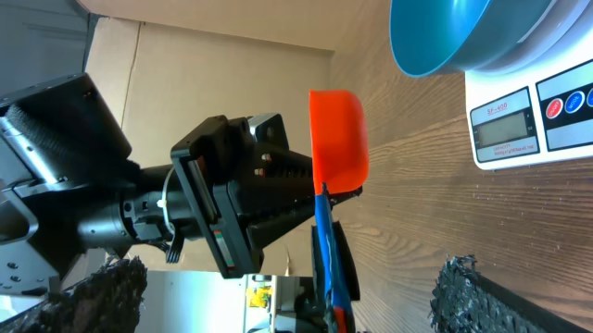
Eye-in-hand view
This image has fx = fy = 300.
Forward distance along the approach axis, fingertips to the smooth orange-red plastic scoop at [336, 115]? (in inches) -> 3.2 in
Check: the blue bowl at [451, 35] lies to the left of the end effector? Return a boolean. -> False
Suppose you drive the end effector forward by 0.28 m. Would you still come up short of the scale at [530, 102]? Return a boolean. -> False
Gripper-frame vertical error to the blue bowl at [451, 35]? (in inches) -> Up: 2.6 in
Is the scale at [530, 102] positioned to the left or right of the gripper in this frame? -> Right
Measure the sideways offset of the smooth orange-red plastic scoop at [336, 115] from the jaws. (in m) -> Right: 0.022 m
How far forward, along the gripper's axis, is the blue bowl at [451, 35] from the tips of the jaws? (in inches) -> 10.3 in
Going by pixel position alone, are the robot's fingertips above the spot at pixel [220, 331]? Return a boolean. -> True
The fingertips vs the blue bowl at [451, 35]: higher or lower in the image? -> Lower
